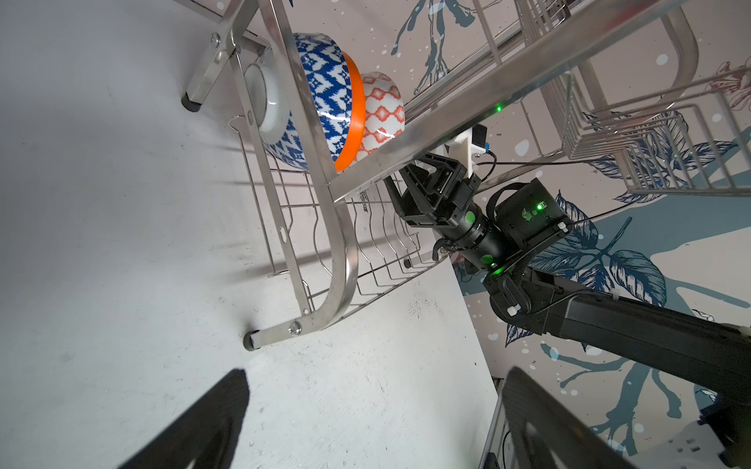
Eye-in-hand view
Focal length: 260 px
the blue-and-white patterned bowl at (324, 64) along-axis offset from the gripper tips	0.17 meters
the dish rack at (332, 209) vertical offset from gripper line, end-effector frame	0.03 meters up
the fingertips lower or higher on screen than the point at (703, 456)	higher
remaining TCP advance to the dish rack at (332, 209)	0.08 meters
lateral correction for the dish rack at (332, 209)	0.02 meters left
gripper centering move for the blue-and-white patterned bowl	0.04 meters left, 0.10 meters up
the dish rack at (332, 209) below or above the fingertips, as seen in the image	above
